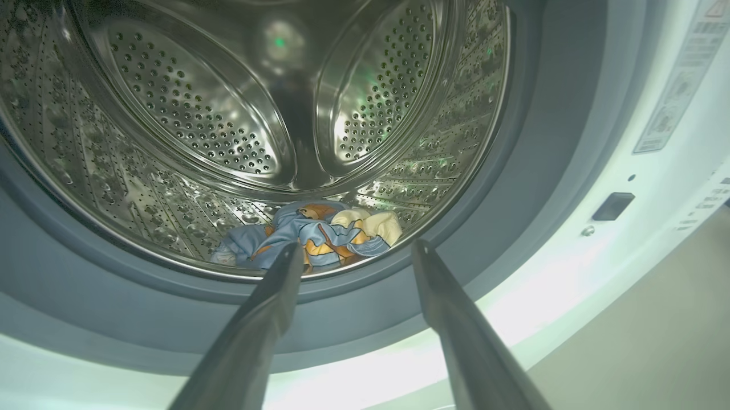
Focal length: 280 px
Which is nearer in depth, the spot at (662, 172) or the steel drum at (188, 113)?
The spot at (662, 172)

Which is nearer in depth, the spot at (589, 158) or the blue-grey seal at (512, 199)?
The spot at (589, 158)

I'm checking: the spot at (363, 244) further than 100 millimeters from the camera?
Yes

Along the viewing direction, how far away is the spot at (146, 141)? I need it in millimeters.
Approximately 397 millimeters

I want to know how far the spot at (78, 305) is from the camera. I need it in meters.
Approximately 0.14 meters

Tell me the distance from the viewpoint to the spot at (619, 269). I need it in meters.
Approximately 0.20 meters

